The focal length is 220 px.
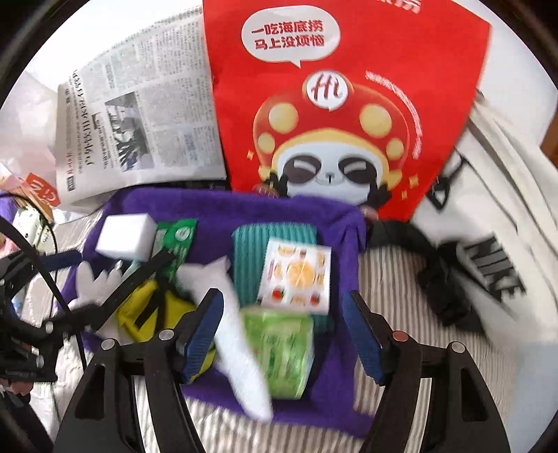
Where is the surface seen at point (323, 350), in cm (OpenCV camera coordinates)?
(3.7, 10.5, 17.4)

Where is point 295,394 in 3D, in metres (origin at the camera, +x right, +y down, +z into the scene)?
(0.010, 0.128, 0.139)

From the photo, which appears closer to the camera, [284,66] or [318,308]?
[284,66]

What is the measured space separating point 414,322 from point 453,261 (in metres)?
0.081

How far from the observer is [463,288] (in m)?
0.167

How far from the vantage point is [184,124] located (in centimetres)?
18.4

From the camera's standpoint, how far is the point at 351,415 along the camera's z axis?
4.53 inches

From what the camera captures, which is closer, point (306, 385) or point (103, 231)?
point (306, 385)

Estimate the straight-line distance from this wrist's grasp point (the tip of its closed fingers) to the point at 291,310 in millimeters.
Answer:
55

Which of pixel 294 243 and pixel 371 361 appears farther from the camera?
pixel 294 243

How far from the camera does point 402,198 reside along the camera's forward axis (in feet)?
0.692

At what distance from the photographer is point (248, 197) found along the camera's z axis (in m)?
0.235

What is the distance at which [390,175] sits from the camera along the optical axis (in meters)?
0.190

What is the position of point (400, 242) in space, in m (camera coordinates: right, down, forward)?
(0.146, 0.007, 0.240)

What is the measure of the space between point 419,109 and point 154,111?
0.256m

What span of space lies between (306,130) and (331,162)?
40mm

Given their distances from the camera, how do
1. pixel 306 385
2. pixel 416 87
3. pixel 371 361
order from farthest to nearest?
pixel 306 385 > pixel 416 87 > pixel 371 361

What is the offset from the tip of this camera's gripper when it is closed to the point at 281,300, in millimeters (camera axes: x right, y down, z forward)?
(-3, 19, 51)

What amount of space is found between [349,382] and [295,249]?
0.438 ft

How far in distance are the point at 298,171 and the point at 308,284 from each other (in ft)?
0.365

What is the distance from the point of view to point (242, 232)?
0.227m

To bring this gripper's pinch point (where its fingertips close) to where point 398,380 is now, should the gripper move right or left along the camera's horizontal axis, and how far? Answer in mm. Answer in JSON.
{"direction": "right", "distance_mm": 35}

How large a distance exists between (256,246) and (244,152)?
98 millimetres

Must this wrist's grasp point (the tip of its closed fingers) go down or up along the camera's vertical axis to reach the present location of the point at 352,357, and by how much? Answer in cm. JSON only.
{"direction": "down", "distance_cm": 6.1}

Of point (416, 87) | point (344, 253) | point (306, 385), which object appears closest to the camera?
point (416, 87)

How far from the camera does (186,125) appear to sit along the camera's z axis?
0.185 metres

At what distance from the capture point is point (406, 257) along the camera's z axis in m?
0.236
